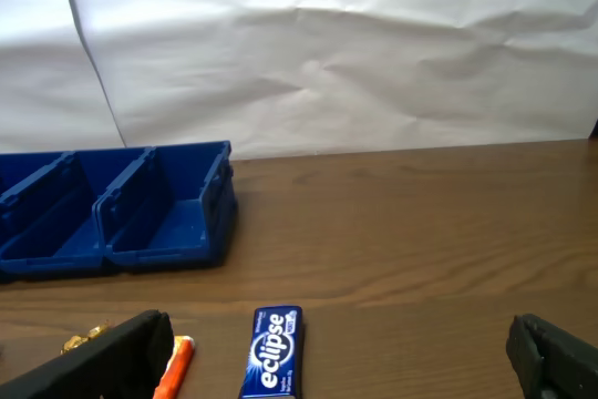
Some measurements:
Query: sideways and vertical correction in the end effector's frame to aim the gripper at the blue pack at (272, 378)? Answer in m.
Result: 0.050 m to the left, 0.148 m down
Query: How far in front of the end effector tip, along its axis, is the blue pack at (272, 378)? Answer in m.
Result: ~0.086 m
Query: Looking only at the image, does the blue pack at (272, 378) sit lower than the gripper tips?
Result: yes
